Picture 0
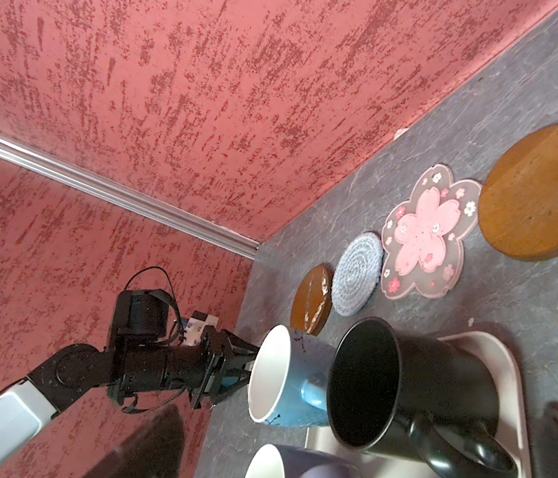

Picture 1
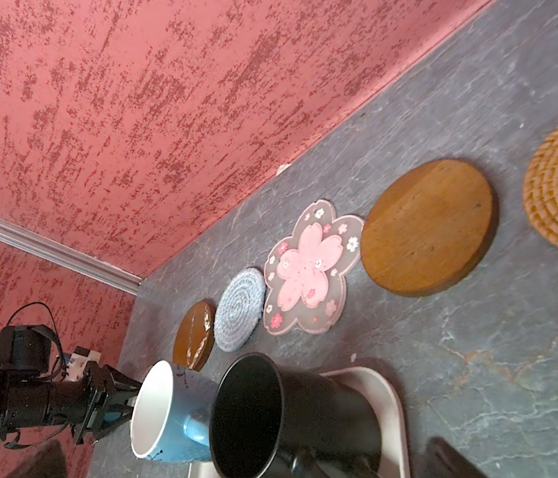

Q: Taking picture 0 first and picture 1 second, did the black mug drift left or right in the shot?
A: left
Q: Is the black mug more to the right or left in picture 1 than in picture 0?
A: left
